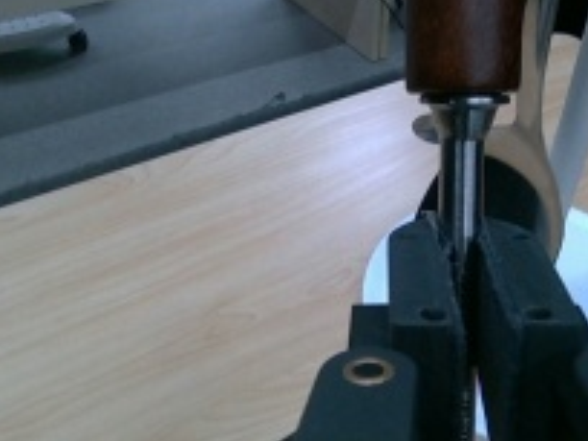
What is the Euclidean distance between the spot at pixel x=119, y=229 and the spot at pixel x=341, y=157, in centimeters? 18.1
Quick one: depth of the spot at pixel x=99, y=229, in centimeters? 47.1
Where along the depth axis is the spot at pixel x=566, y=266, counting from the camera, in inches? 15.8
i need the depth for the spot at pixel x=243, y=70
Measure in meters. 1.789
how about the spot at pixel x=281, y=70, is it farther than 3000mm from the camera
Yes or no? no
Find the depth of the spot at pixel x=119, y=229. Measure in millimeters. 470
